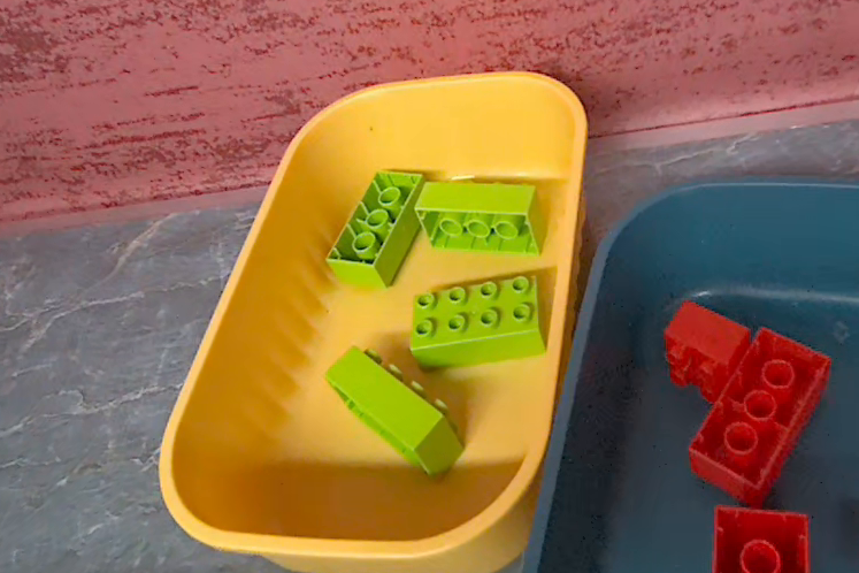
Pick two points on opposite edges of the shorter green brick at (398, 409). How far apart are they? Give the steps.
Physical span ~ 6.9 cm
Edges: (340, 359), (457, 459)
Span in the image = sqrt((457 - 340)**2 + (459 - 359)**2) = 154 px
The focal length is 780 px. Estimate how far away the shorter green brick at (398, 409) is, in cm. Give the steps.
Depth = focal length * physical span / span in the image = 780 * 6.9 / 154 = 34.9 cm
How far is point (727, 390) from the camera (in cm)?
32.3
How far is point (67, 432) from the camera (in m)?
0.42
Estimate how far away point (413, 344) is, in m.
0.37
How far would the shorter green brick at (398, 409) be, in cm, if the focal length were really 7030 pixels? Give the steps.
Depth = focal length * physical span / span in the image = 7030 * 6.9 / 154 = 315.0 cm
